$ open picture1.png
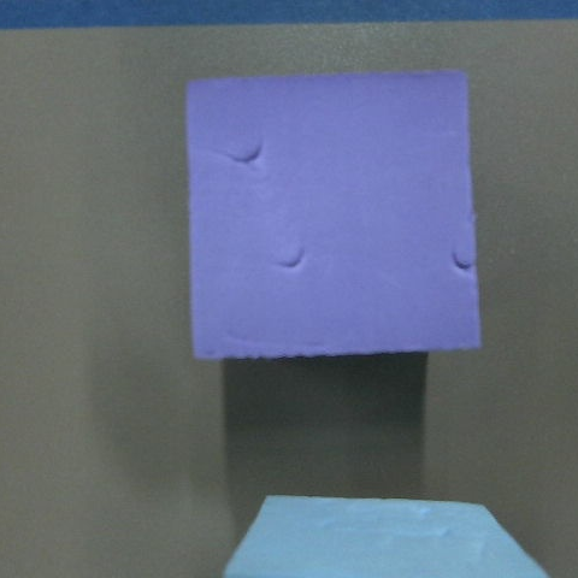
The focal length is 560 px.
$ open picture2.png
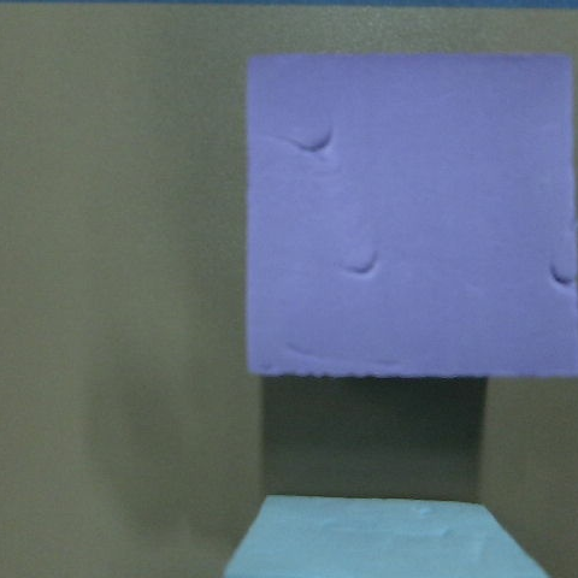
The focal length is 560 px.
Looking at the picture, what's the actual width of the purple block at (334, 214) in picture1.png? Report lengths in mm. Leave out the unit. 60
